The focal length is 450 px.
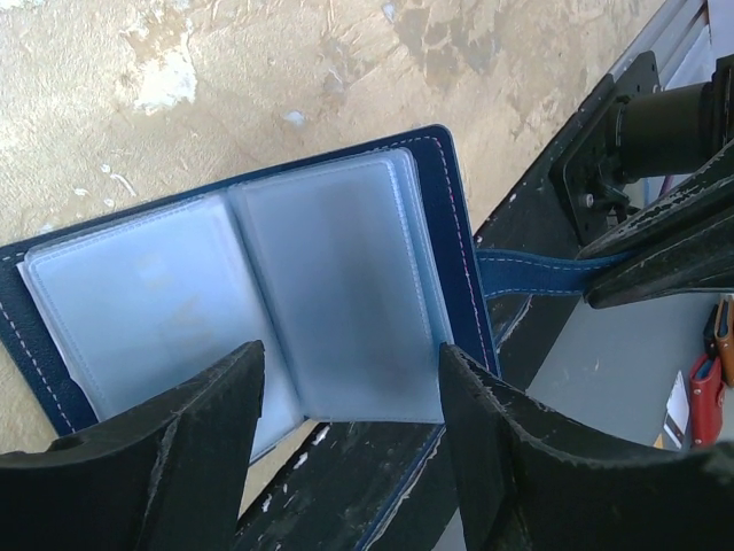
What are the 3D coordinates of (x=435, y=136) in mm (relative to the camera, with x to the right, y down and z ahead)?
(18, -42, 130)

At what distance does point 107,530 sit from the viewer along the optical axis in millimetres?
60

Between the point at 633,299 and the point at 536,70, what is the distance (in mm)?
212

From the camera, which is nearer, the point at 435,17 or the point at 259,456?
the point at 259,456

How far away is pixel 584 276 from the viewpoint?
0.14 metres

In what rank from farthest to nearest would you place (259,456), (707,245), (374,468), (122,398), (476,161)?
(476,161), (374,468), (259,456), (122,398), (707,245)

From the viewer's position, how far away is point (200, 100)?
0.15m

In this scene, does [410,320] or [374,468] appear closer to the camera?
[410,320]

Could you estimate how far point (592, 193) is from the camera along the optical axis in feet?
1.08

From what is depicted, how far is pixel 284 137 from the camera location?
17.3 centimetres

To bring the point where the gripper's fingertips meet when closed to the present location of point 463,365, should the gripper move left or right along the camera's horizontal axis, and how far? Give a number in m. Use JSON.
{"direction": "right", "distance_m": 0.032}

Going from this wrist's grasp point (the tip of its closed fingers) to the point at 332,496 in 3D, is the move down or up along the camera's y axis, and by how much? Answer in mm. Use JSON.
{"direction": "down", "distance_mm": 73}

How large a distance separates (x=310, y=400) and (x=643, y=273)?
0.12 meters

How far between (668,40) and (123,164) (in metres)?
0.51

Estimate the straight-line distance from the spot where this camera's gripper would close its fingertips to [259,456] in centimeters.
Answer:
6.0

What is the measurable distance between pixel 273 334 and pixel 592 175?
27.6 cm

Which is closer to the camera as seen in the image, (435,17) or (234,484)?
(234,484)

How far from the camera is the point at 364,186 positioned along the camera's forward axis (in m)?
0.13

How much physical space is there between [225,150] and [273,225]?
0.116 feet

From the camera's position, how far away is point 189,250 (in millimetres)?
143

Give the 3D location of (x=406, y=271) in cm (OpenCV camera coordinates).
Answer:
(1.0, -0.2, 13.7)

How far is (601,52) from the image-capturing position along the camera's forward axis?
1.148 ft

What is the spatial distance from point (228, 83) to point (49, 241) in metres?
0.08

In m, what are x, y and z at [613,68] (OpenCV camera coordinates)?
(0.196, -0.173, 0.363)

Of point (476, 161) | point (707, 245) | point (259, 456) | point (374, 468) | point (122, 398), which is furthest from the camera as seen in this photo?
point (476, 161)

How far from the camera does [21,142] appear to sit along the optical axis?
0.12 m

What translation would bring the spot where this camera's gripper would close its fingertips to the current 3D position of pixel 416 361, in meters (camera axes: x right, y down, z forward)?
(0.022, 0.003, 0.001)
